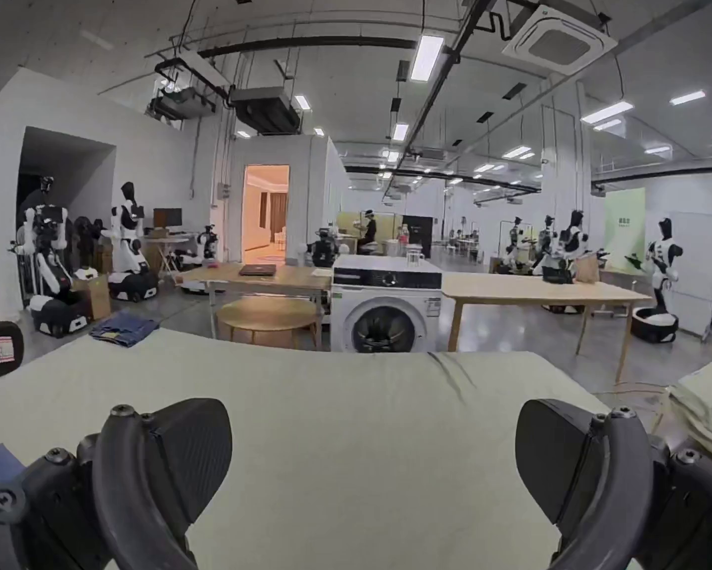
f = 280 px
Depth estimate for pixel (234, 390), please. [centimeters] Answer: 77.2 cm.
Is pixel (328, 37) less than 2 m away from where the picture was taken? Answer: No.
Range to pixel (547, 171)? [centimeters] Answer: 530.9 cm.
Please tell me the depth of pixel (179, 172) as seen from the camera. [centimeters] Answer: 501.8 cm.
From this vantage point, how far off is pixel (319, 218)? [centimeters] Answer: 626.7 cm.
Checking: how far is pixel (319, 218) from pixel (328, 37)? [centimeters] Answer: 387.8 cm.
